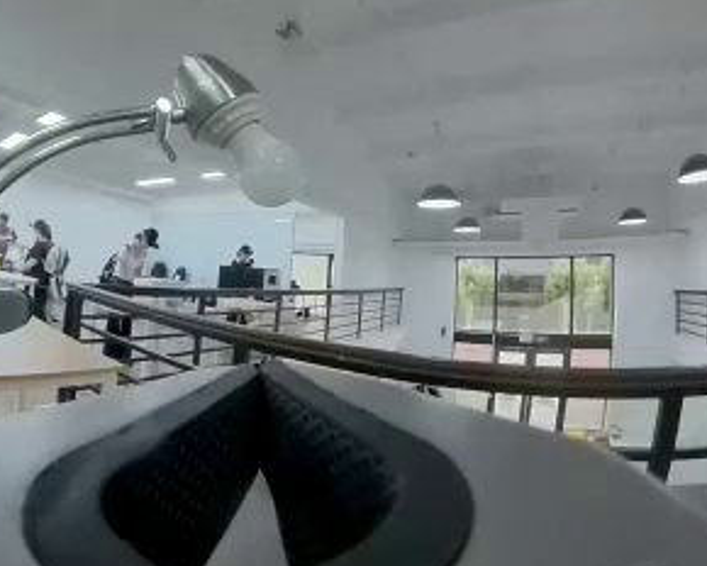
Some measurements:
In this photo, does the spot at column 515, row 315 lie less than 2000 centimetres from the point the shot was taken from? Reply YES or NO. YES
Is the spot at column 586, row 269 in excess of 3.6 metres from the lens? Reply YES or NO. YES
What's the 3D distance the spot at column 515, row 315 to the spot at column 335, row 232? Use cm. 479.1 centimetres
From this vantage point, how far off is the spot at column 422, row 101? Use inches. 183.0 inches
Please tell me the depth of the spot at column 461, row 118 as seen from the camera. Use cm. 509.7 centimetres
